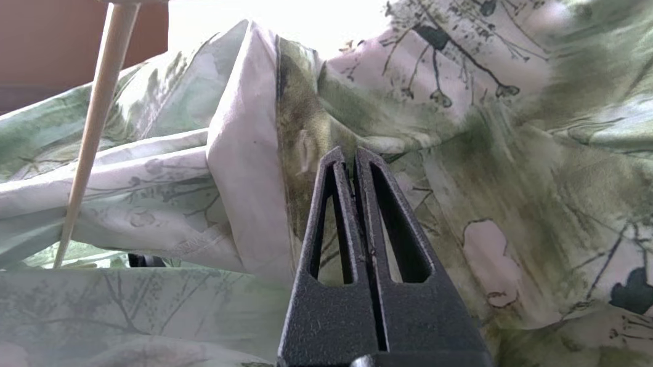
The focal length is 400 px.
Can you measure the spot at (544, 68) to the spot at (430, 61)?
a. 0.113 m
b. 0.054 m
b
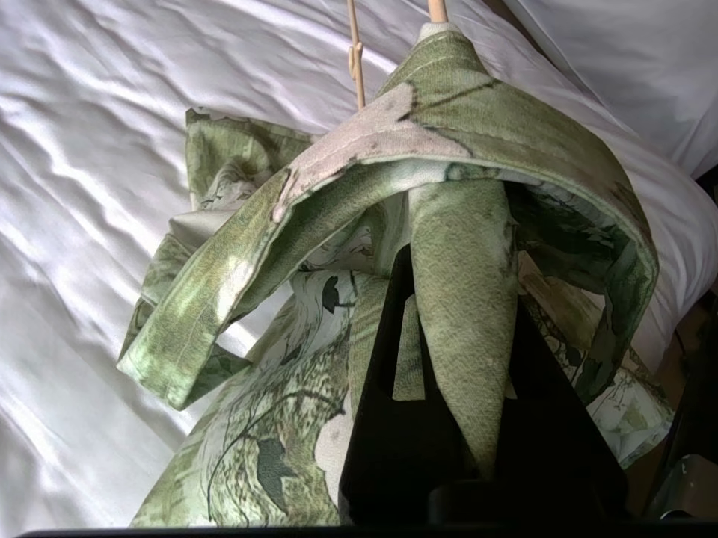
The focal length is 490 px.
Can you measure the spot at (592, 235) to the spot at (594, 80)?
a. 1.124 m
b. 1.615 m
a
